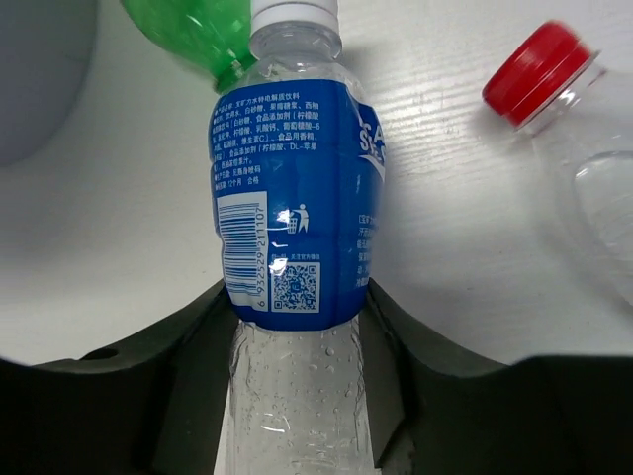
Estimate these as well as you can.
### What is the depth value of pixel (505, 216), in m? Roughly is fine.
It's roughly 0.17 m from the lens.

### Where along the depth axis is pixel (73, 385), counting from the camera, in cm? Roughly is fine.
Somewhere near 5 cm.

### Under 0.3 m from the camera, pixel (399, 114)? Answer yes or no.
yes

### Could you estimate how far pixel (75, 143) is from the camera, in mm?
Looks like 228 mm.

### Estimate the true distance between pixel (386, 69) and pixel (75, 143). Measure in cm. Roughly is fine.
Close to 18 cm.

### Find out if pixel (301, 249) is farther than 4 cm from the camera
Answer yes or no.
yes

